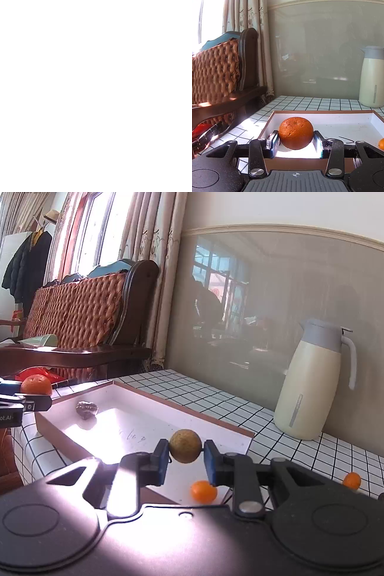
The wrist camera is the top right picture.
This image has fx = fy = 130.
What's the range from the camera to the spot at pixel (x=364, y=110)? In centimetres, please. 37.9
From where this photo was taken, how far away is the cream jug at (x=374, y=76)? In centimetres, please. 47.0
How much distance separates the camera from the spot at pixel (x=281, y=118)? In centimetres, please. 42.0
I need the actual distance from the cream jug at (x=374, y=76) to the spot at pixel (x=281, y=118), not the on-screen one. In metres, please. 0.418
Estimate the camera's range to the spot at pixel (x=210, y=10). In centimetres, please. 100.4
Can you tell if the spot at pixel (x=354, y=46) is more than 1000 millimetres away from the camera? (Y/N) N
